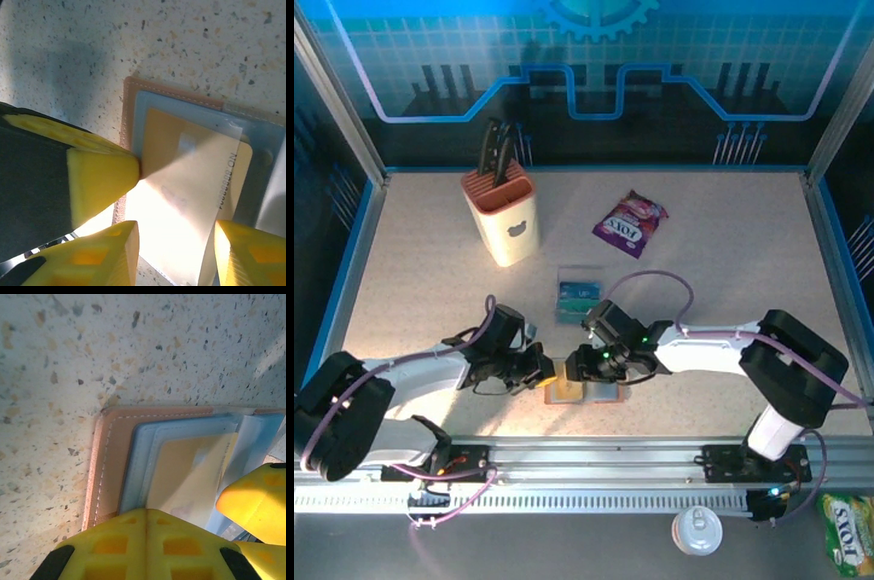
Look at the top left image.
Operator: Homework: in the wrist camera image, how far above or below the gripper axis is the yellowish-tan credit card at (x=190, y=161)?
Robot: up 2 cm
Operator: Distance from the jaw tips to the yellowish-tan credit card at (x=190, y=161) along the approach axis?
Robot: 2 cm
